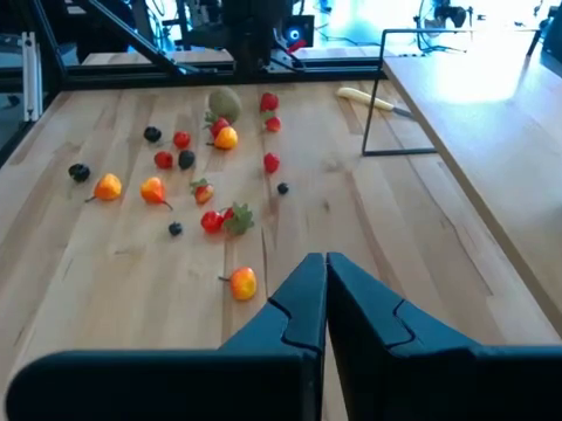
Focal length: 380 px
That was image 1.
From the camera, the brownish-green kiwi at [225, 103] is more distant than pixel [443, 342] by 0.554 meters.
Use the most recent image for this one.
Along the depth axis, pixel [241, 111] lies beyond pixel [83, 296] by 0.279 meters.
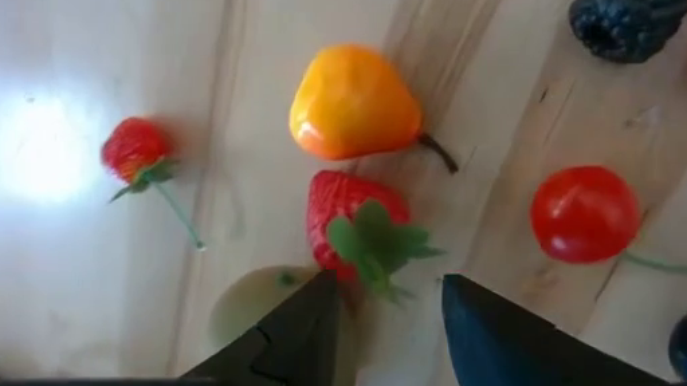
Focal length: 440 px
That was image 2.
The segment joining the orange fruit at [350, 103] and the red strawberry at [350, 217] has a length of 0.030 meters.
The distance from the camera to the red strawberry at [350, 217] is 0.116 meters.
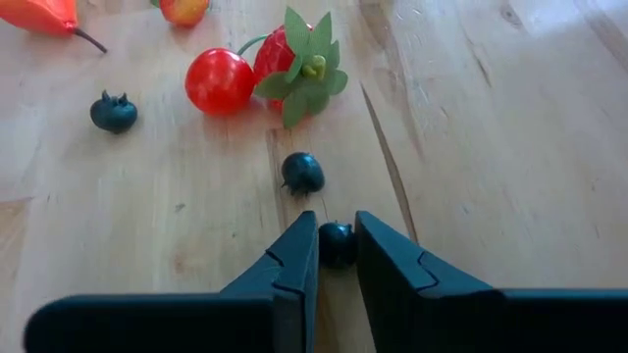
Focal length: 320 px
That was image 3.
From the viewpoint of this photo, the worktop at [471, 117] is 0.130 meters away.
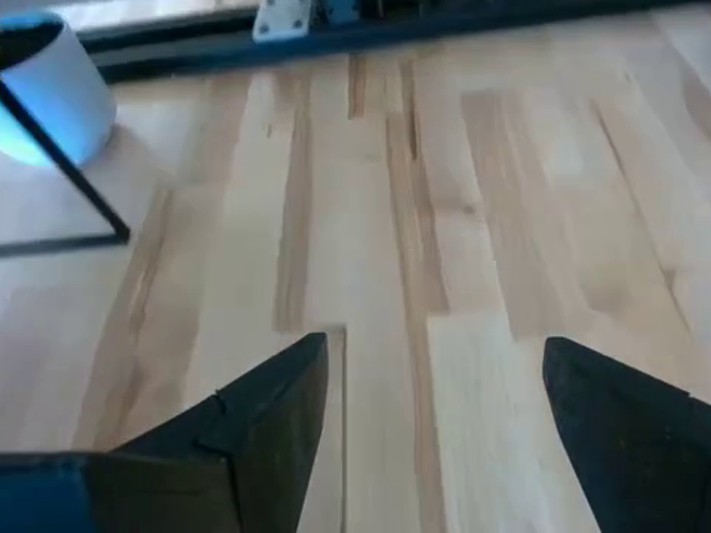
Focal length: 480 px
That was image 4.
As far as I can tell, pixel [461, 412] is 0.226 meters from the camera.
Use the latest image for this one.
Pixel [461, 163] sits 0.325 meters from the camera.
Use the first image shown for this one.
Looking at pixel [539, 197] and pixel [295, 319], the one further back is pixel [539, 197].
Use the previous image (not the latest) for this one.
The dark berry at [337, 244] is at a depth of 0.098 meters.
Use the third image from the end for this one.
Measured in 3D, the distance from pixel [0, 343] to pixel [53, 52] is 0.170 meters.
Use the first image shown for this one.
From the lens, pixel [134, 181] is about 0.519 meters away.
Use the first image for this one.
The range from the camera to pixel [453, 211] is 0.471 meters.
